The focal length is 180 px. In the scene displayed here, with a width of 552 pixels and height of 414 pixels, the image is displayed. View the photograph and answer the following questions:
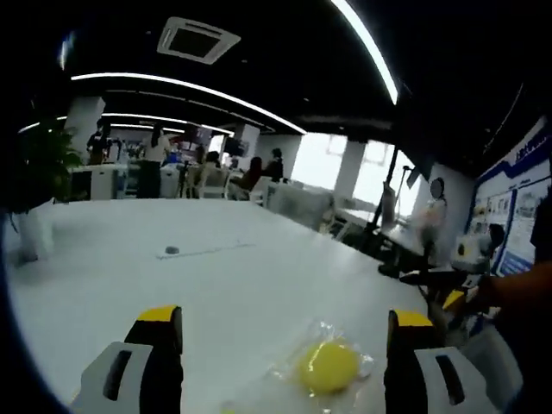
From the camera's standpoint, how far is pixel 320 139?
505.9cm

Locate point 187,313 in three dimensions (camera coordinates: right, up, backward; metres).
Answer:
(-0.161, -0.145, -0.244)

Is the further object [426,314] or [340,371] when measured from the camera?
[426,314]

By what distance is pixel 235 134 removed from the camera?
5.764 meters

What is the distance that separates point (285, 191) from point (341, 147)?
436.0 cm

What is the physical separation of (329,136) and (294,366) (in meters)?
5.628

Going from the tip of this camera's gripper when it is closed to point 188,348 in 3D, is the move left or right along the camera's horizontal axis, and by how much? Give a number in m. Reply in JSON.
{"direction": "left", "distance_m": 0.131}

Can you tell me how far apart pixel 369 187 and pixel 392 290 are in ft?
14.470

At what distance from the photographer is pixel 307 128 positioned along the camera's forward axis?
16.509 ft

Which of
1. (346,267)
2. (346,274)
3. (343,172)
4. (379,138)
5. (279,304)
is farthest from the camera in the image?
(343,172)

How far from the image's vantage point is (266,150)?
6215 mm

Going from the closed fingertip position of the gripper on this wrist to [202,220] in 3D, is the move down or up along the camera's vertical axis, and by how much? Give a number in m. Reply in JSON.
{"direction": "up", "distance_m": 0.069}

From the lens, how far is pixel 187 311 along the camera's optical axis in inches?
9.73

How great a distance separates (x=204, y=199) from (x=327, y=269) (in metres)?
0.813

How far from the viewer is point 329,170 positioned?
16.252ft

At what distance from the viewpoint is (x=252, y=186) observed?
124.69 inches

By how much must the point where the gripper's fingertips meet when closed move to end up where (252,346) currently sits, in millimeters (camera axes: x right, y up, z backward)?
(-46, -128, -100)

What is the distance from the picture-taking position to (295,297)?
14.69 inches

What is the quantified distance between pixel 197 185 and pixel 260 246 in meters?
2.413

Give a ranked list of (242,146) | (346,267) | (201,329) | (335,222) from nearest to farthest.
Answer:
(201,329), (346,267), (335,222), (242,146)

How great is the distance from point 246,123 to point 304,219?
5752 mm

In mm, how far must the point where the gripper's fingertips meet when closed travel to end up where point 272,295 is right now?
255

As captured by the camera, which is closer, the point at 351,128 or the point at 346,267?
the point at 346,267

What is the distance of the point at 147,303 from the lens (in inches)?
8.76

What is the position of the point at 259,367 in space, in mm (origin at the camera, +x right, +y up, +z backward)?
(-35, -193, -190)

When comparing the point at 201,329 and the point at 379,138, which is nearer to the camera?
the point at 201,329

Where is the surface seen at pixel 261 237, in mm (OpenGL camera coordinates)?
(-86, -45, -660)
